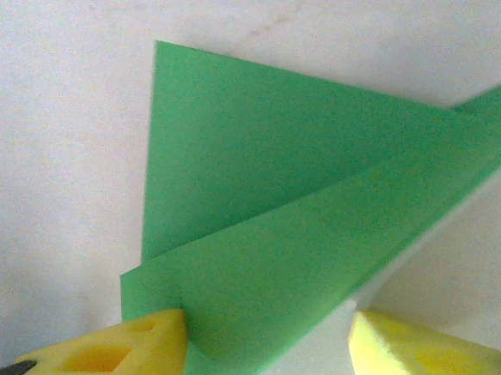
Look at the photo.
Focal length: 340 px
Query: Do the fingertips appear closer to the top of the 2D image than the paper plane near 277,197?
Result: no
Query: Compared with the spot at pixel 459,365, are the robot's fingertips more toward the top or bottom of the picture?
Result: top
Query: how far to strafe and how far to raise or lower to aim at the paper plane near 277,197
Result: 0.1 centimetres right and 3.5 centimetres up
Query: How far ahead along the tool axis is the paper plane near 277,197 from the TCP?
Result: about 0.9 centimetres
